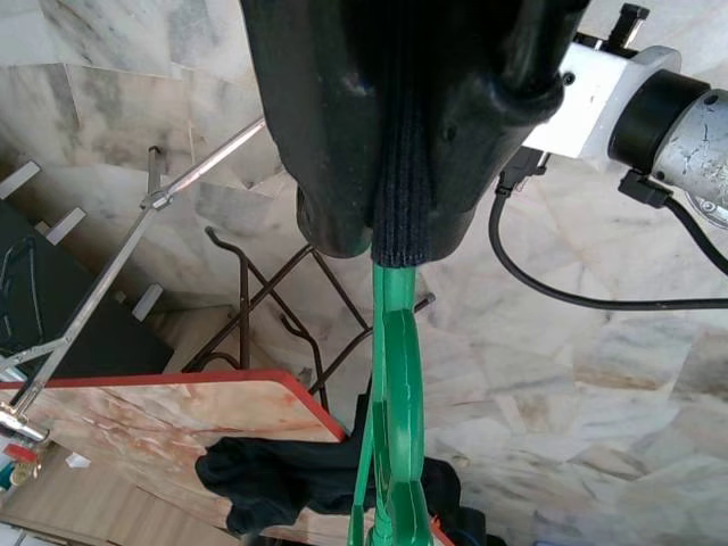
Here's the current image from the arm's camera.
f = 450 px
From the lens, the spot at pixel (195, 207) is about 139.0 centimeters away.
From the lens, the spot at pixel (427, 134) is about 6.5 centimeters away.
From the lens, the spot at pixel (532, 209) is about 112.9 centimeters away.
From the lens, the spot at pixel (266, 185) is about 125.4 centimeters away.
